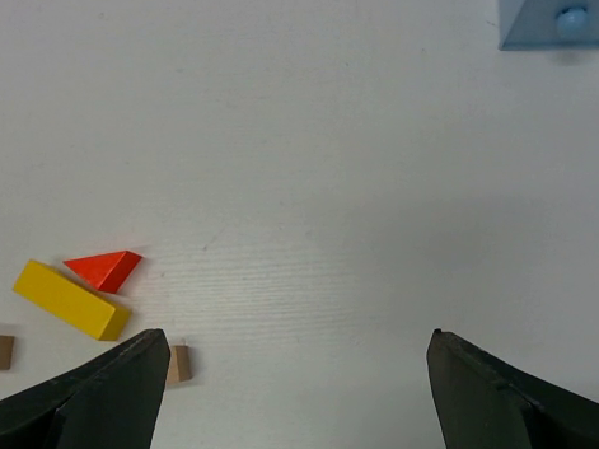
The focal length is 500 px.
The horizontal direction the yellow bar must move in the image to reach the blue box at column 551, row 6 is right.
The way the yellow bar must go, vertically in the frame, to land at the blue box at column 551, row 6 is up.
